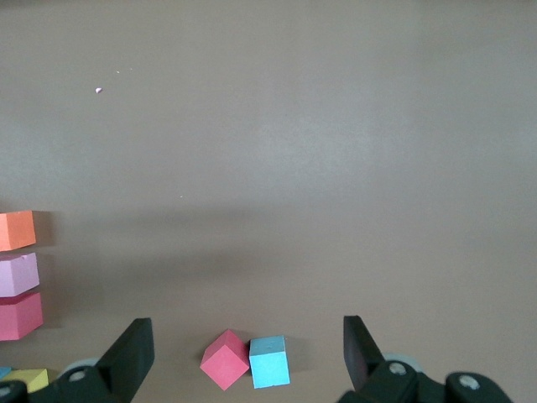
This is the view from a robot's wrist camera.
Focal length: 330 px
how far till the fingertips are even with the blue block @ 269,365 Approx. 35.5 cm.
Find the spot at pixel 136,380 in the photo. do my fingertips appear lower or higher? Higher.
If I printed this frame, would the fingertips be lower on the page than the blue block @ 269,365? No.
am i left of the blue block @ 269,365 Yes.
